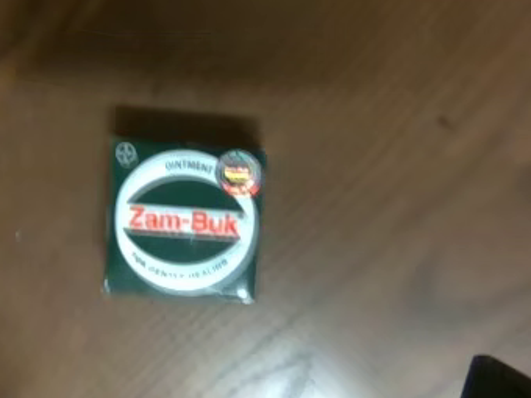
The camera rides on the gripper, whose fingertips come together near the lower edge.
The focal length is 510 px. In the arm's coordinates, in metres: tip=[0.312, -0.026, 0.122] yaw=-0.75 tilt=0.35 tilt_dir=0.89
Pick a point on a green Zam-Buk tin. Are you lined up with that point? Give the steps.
Green Zam-Buk tin: pixel (186, 186)
Where the gripper would land: (219, 273)
Gap right in the picture ~ -0.013 m
Gap up in the picture ~ 0.034 m
Picture right, in the arm's axes = (cos(yaw), sin(yaw)) = (cos(-0.75), sin(-0.75)) = (0.732, -0.682)
Picture up, in the arm's axes = (-sin(yaw), cos(yaw)) = (0.682, 0.732)
Move = gap right * picture right + gap up * picture up = -0.013 * (0.732, -0.682) + 0.034 * (0.682, 0.732) = (0.014, 0.034) m
Goal = tip + move = (0.312, -0.026) + (0.014, 0.034) = (0.326, 0.008) m
Length of the move = sqrt(0.014**2 + 0.034**2) = 0.037 m
Lined up (within 0.02 m)? 0.037 >= 0.02, so no
